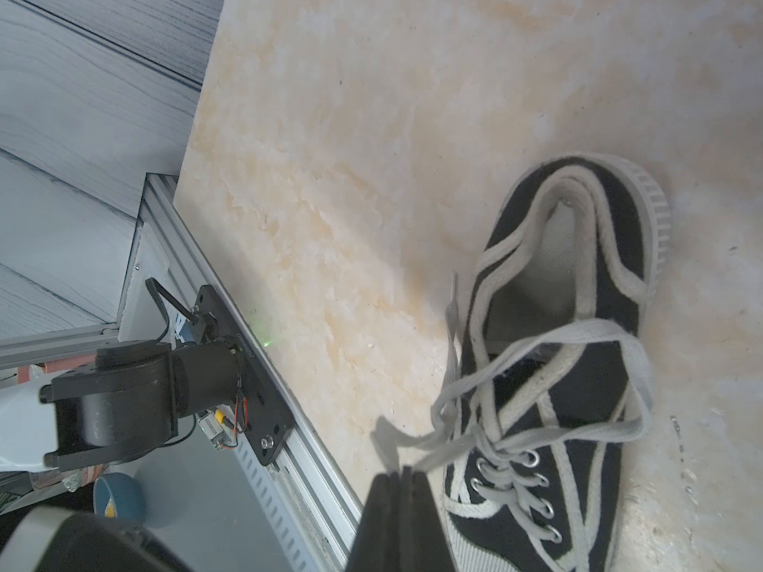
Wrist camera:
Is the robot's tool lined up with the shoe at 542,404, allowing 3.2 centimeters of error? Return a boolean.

False

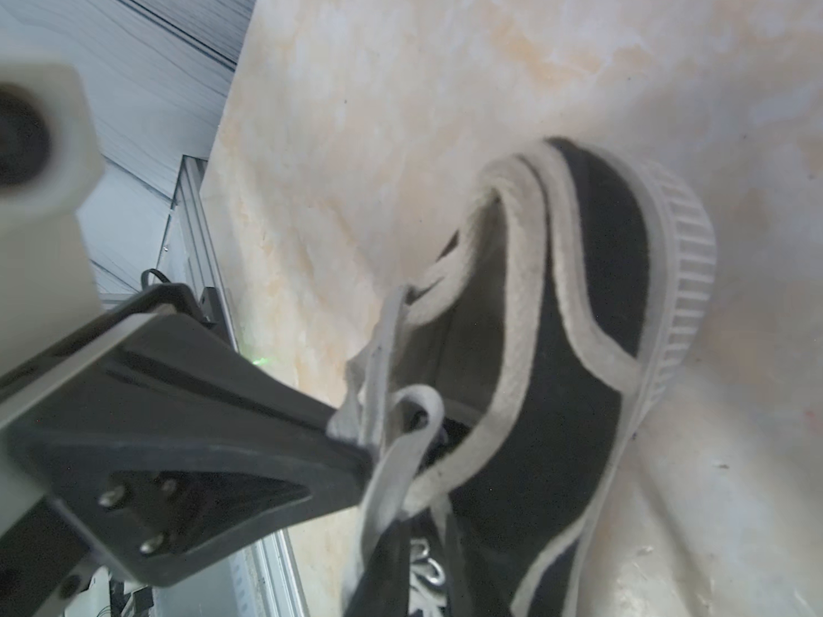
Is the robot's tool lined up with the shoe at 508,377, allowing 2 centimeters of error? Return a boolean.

False

